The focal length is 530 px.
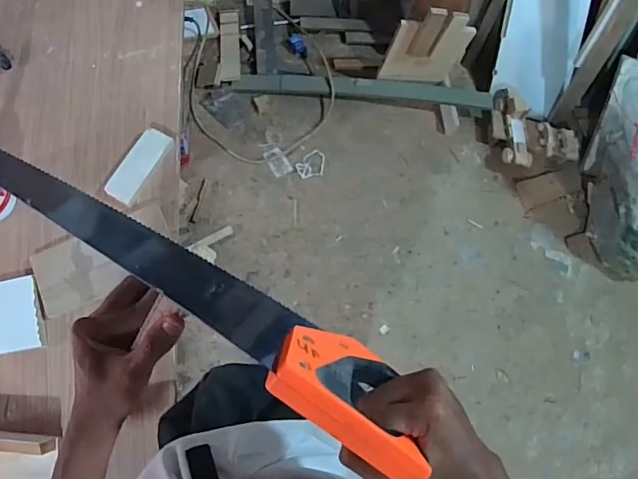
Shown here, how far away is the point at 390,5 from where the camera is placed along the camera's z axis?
1.68 m

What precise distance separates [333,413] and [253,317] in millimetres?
83

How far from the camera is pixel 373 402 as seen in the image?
34.3 cm

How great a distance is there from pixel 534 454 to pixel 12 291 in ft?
5.20

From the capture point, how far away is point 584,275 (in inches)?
66.82

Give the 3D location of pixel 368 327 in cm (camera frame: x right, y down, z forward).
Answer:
(14.9, 25.5, 153.7)

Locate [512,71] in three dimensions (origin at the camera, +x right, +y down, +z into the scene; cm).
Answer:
(68.9, -59.7, 168.3)

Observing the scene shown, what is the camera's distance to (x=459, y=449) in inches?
12.92

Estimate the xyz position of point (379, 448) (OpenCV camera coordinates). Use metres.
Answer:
(0.041, 0.126, 0.305)

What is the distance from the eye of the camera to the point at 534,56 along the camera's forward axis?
161.2cm

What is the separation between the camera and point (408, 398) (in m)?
0.33

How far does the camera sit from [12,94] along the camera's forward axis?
76.9 centimetres

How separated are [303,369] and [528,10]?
1.63 metres

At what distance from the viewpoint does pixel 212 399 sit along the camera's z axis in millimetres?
552

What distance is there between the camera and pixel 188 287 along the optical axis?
32.2 centimetres
